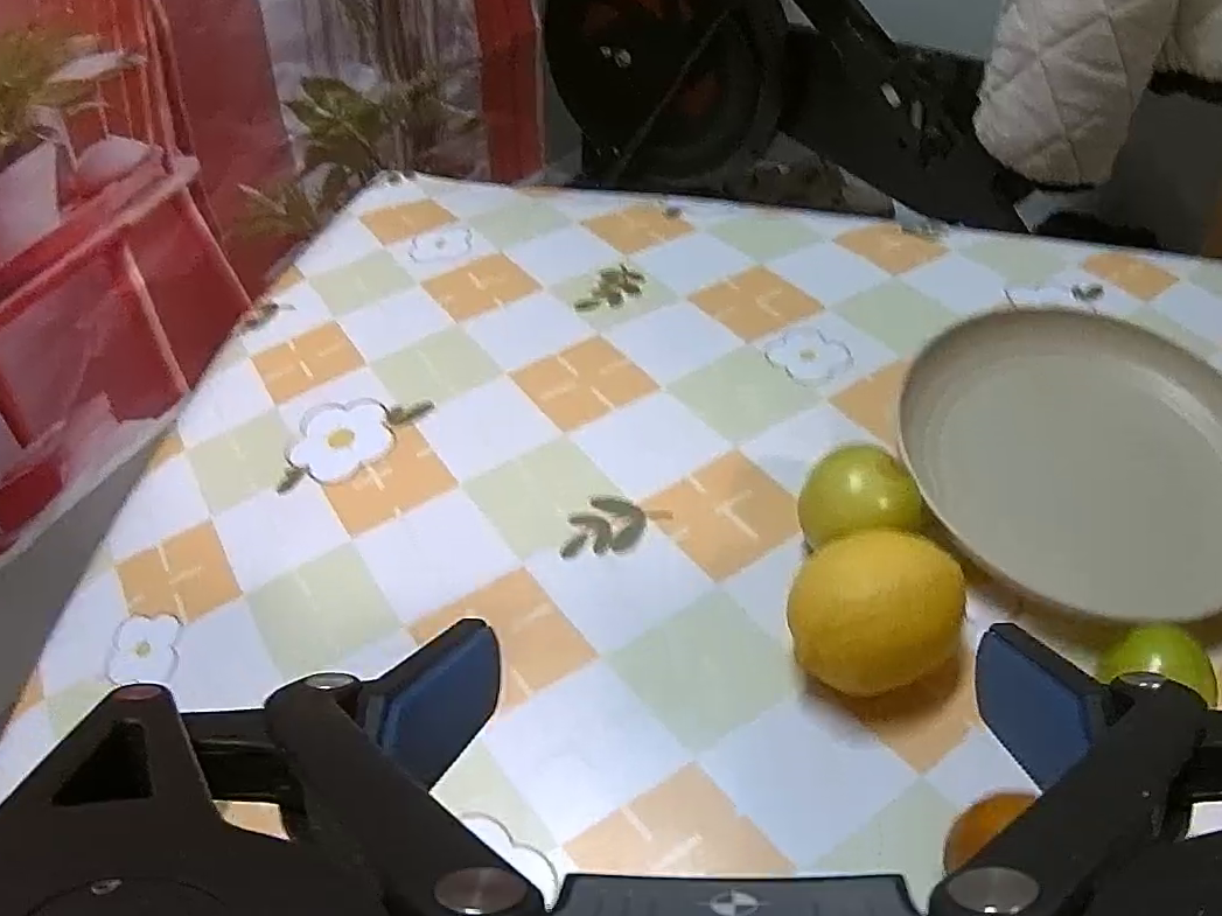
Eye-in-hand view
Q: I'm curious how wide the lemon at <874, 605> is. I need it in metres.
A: 0.062
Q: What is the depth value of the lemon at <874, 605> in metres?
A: 0.283
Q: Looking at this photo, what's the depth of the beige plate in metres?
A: 0.390
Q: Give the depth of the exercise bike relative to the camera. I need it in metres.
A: 1.256
